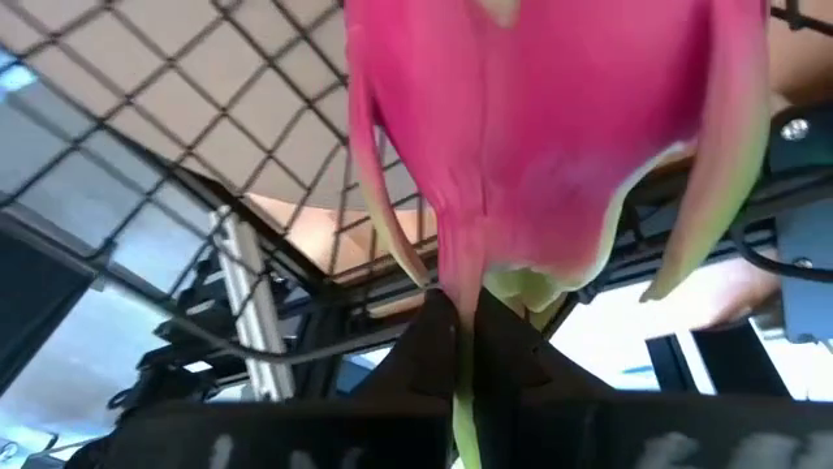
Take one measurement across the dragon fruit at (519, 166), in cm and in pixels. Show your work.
Real size ~ 7.8 cm
Edge pixels: (357, 166), (759, 166)
Apparent size = 759 - 357 = 402 px
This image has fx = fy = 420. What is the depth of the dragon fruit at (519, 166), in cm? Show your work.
Distance from the camera = focal length * real size / apparent size = 420 * 7.8 / 402 = 8.1 cm
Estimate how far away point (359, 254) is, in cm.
32.5
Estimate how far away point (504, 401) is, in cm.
6.9
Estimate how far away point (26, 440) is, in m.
3.852
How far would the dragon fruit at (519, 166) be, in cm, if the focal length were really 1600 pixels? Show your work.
Distance from the camera = focal length * real size / apparent size = 1600 * 7.8 / 402 = 31.0 cm
